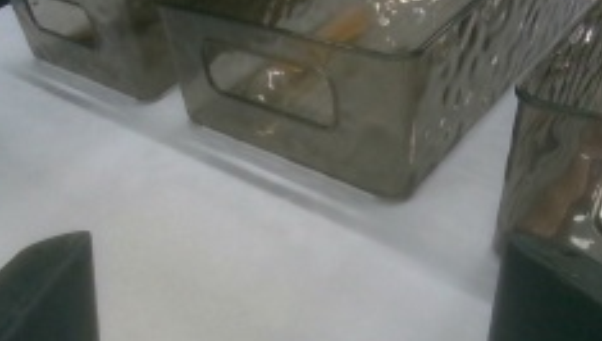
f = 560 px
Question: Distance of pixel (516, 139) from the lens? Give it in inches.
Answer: 8in

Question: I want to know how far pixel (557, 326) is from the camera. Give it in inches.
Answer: 3in

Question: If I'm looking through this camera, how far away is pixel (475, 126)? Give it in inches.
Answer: 12in

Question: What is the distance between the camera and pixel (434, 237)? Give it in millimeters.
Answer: 252mm

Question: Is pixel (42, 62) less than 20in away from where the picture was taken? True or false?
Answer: true

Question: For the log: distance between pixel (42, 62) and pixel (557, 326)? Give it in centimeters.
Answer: 43cm

